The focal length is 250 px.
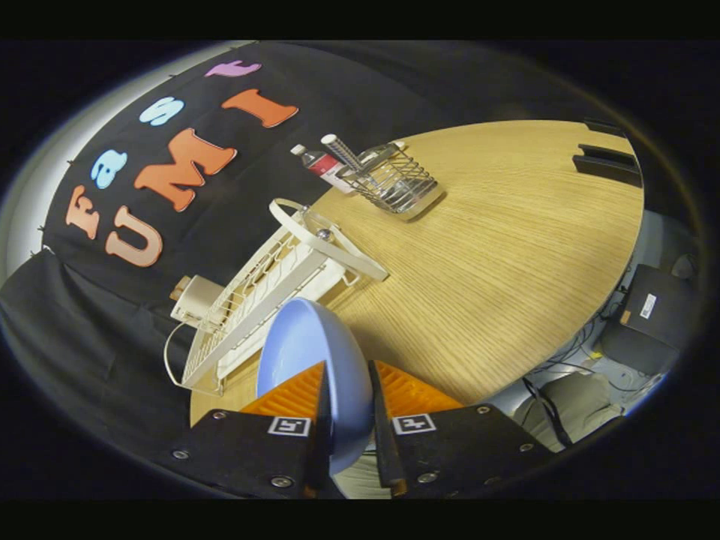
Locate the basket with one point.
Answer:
(396, 180)

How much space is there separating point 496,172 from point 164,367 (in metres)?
1.253

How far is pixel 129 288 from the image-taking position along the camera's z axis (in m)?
0.714

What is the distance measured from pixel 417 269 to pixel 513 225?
0.104 m

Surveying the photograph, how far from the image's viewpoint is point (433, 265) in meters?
0.224

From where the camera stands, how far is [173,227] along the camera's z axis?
2.234ft

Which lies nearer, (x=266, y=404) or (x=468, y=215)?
(x=266, y=404)

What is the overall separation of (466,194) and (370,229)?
160 millimetres

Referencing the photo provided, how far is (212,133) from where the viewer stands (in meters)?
0.565

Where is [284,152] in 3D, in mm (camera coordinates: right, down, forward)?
(-231, -437, 680)

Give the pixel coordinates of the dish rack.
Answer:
(261, 292)

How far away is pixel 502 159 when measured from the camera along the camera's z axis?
24.5 centimetres

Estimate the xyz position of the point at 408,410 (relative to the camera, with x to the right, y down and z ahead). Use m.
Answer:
(0.021, 0.064, 0.082)

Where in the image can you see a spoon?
[343, 154]

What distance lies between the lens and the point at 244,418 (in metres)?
0.064

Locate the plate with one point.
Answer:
(310, 341)

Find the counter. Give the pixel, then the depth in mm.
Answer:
[497,247], 179 mm

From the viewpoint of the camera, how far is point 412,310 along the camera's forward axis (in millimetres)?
203

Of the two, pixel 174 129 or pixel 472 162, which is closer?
pixel 472 162

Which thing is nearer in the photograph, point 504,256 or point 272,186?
point 504,256

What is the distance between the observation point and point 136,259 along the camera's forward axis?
67.7 centimetres

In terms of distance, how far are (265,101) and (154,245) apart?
2.347 feet
